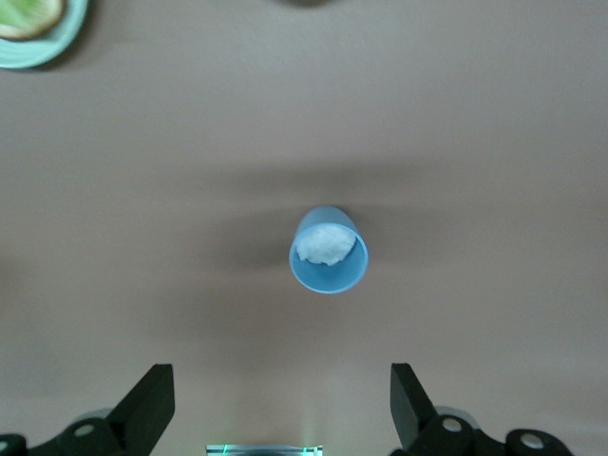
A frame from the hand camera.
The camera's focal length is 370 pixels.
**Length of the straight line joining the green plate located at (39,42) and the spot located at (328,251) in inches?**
Estimated: 15 inches.

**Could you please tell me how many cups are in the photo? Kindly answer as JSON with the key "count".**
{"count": 1}

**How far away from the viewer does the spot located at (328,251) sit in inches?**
Depth: 18 inches.

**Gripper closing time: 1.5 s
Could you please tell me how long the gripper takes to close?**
The gripper takes 1.5 seconds to close.

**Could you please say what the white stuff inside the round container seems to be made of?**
Soft, fluffy material, perhaps cotton

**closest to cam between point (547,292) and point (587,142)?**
Point (587,142) is nearer.

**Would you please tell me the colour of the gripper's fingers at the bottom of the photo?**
Black

